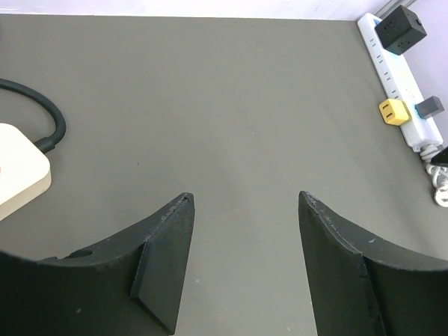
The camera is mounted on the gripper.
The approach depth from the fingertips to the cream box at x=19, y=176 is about 3.1 cm.
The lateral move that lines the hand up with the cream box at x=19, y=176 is 14.3 cm to the left.
